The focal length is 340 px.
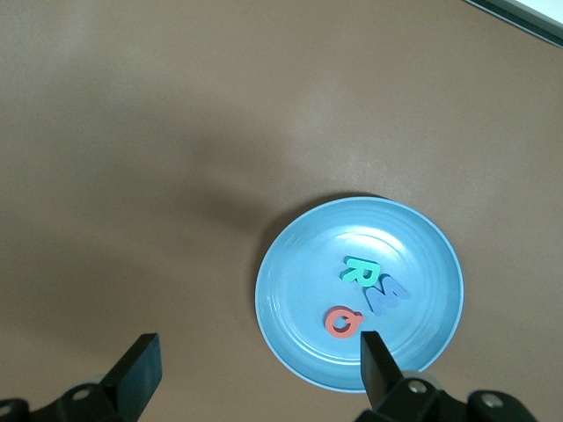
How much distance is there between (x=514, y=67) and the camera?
1.010 ft

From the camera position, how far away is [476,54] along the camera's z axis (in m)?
0.307

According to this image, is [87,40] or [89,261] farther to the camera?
[89,261]

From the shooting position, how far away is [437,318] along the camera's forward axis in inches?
13.11

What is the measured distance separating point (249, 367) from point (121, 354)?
0.137 m

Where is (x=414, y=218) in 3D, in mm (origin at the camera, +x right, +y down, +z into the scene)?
(121, 6, 313)

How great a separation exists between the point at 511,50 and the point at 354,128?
0.156 meters

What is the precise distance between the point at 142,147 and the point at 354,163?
204 mm

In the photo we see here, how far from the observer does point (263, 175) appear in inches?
12.89

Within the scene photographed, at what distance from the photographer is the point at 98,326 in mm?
355

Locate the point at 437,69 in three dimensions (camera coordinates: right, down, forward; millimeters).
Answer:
(141, -132, 309)

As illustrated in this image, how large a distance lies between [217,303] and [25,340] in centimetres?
21.2

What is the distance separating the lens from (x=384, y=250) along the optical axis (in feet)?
1.091

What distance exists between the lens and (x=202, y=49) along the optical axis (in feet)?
1.018

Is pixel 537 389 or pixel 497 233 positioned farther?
pixel 537 389

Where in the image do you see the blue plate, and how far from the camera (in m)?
(303, 255), 0.332 m

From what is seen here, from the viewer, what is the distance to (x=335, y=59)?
31.0 centimetres

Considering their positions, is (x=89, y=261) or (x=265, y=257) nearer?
(x=265, y=257)
